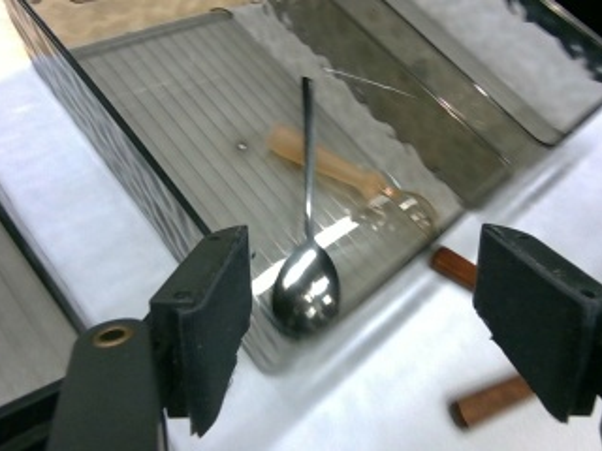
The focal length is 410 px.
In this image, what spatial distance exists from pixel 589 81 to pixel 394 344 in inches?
10.83

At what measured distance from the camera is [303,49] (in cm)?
29.5

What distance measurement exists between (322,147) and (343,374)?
0.15m

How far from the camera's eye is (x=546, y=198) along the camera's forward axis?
1.017 ft

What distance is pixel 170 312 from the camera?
68 mm

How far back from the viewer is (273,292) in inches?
8.75

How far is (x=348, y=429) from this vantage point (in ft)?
0.66

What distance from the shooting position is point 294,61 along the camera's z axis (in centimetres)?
31.2

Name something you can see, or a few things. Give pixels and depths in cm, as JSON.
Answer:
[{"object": "spoon", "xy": [307, 273], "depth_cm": 22.7}]

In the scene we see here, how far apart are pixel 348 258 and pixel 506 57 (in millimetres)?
260

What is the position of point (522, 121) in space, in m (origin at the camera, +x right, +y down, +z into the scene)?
(0.198, -0.094, 0.350)

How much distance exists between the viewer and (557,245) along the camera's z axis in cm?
28.8

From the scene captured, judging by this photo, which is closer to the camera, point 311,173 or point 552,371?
point 552,371

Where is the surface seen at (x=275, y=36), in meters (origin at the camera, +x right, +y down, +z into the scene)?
(-0.019, -0.146, 0.317)

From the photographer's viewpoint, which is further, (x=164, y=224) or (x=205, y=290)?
(x=164, y=224)

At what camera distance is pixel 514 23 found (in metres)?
0.34

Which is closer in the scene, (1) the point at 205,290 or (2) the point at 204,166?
(1) the point at 205,290

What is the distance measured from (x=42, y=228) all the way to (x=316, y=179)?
0.16 m
